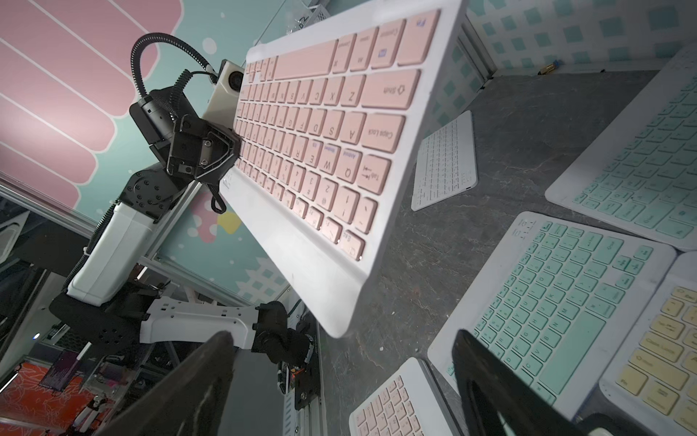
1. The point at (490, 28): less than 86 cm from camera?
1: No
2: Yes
2
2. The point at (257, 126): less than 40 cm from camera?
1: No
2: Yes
2
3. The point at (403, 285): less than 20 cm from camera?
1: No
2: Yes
1
